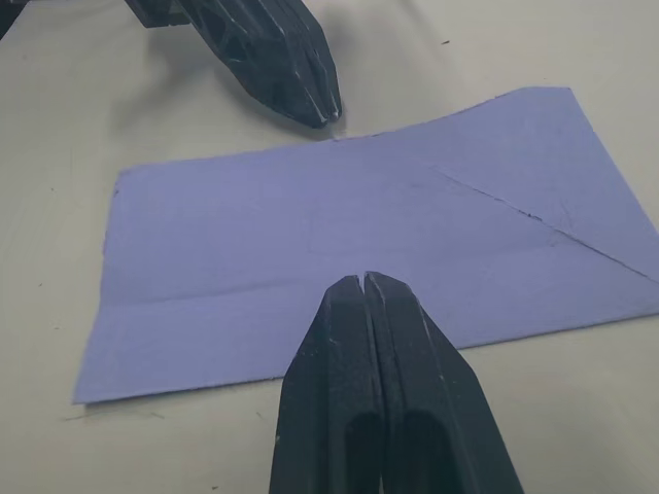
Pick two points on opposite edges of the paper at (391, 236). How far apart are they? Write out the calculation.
True size ≈ 15.7 cm
Edge pixels: (101, 287), (631, 194)
Size in pixels = sqrt((631 - 101)^2 + (287 - 194)^2) = 538 px
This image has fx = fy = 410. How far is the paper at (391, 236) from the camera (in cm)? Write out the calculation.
Distance from the camera = focal length * true size / size in pixels = 410 * 15.7 / 538 = 12.0 cm
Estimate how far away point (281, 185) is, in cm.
13.1
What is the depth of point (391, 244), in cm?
11.4
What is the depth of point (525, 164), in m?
0.125
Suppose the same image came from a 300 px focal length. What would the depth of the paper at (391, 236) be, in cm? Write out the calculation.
Distance from the camera = focal length * true size / size in pixels = 300 * 15.7 / 538 = 8.8 cm
